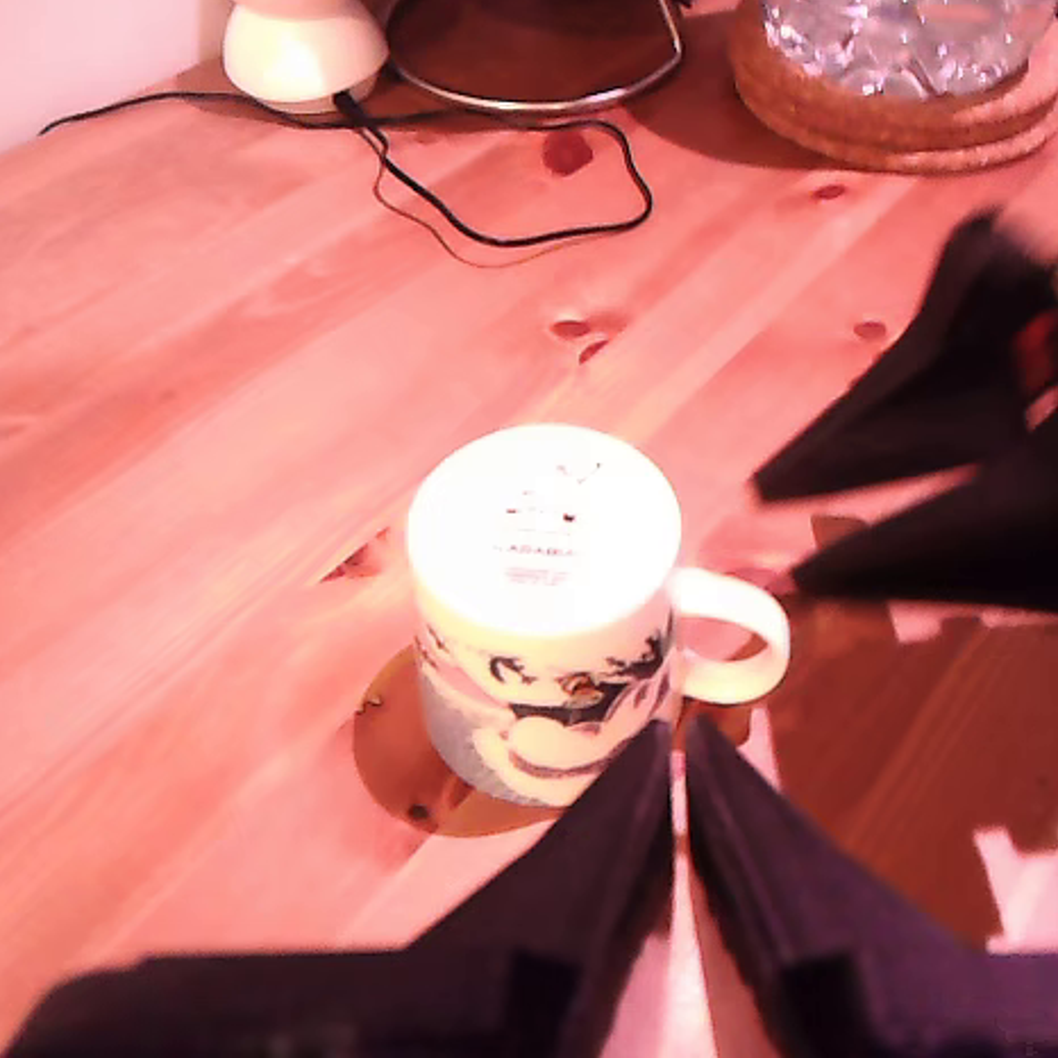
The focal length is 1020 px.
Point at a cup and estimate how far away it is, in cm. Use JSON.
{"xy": [543, 534], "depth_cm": 26.2}
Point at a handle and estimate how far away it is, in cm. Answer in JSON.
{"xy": [704, 593], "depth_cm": 27.0}
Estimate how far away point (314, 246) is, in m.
0.470
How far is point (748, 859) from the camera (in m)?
0.093
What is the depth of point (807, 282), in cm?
46.6
